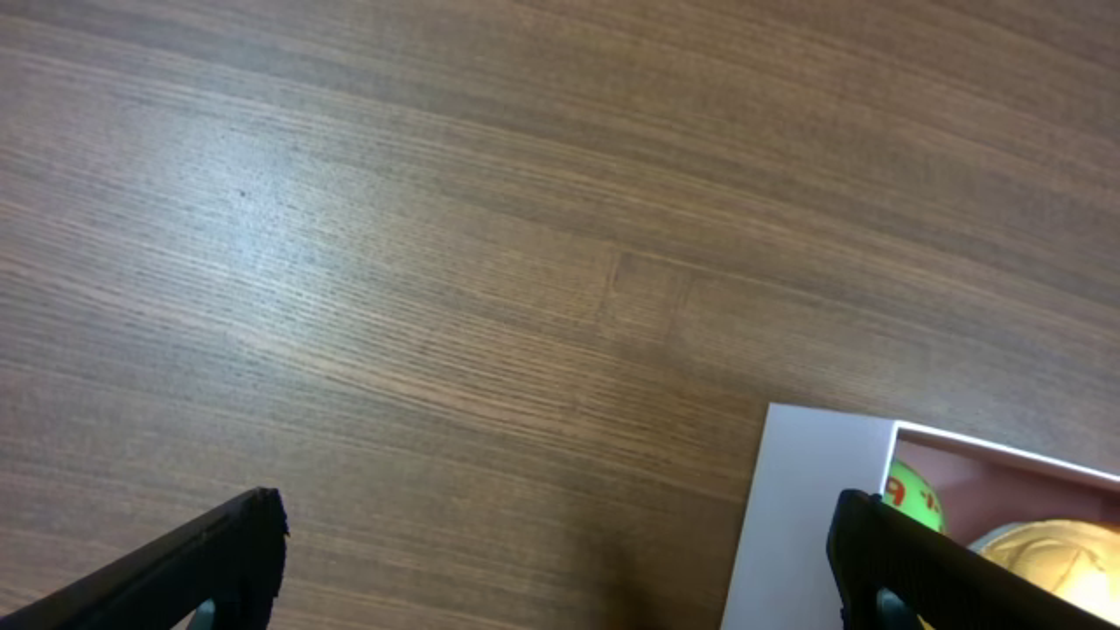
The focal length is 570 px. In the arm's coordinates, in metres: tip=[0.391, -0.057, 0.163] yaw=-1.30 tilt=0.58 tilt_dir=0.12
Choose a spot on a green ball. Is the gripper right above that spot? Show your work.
Green ball: at (912, 497)
Where the gripper would land: (523, 430)
Offset right in the picture ≈ 0.151 m
Offset up in the picture ≈ -0.021 m
Picture right, in the arm's axes = (cos(yaw), sin(yaw)) = (cos(-1.30), sin(-1.30)) = (0.267, -0.964)
Picture up, in the arm's axes = (-sin(yaw), cos(yaw)) = (0.964, 0.267)
Move = offset right × picture right + offset up × picture up = 0.151 × (0.267, -0.964) + (-0.021) × (0.964, 0.267) = (0.020, -0.151) m
Target = tip + move = (0.391, -0.057) + (0.020, -0.151) = (0.411, -0.208) m
Length of the move = √(0.020² + (-0.151)²) = 0.152 m
Lined up (within 0.02 m)? 0.152 ≥ 0.02, so no
